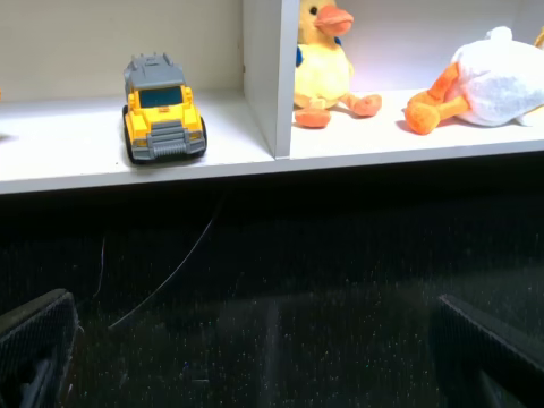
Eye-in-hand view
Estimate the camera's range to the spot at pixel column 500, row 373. ~3.0 in
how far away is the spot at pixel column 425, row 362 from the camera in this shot ~10.2 in
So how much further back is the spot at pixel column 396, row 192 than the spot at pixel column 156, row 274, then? ~5.0 in
